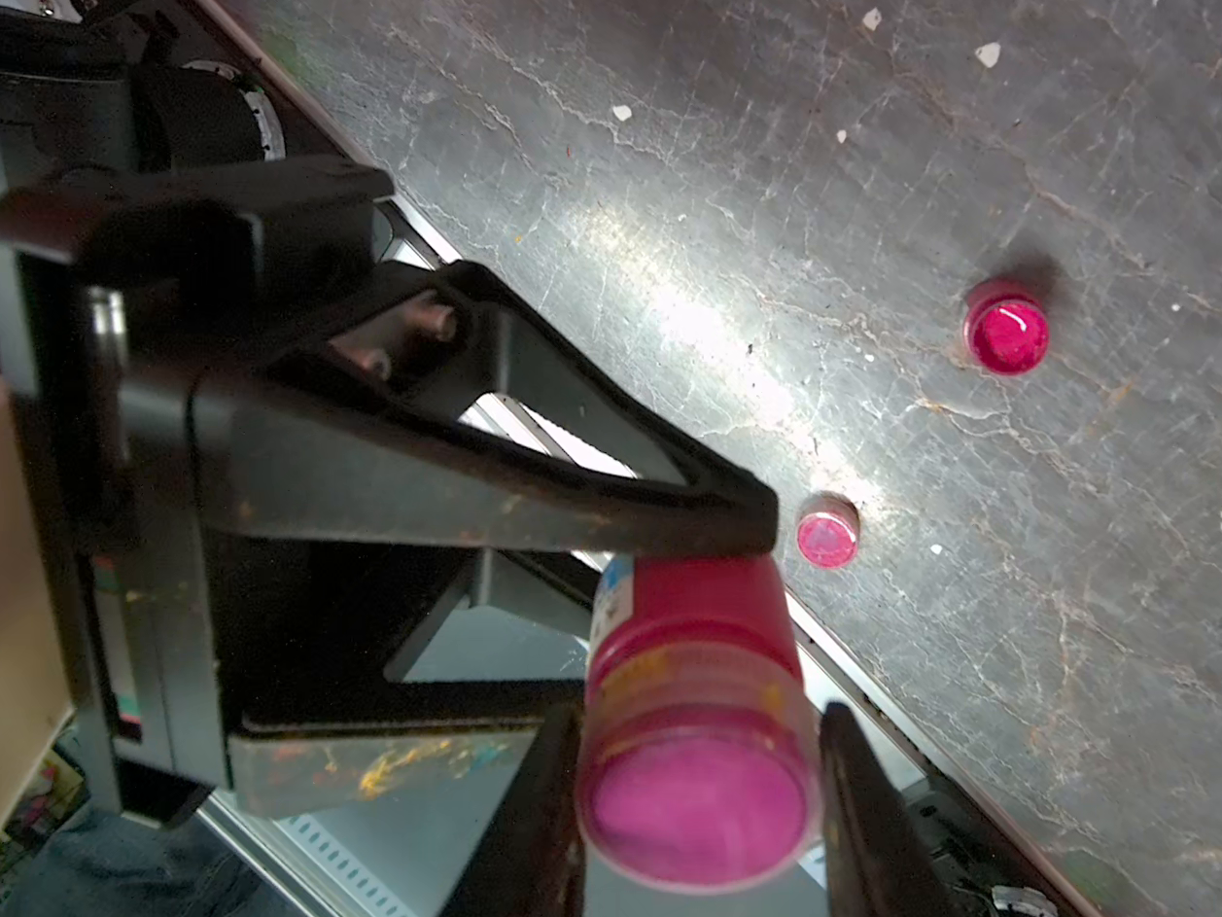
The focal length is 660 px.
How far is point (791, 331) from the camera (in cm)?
31.9
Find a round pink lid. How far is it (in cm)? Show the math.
Location: (697, 800)
Endpoints: (585, 811), (809, 811)
Size in pixels = 809 − 585 = 224 px
True size ≈ 2.9 cm
Depth = focal length × true size / size in pixels = 660 × 2.9 / 224 = 8.5 cm
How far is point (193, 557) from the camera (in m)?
0.09
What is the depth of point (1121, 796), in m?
0.35
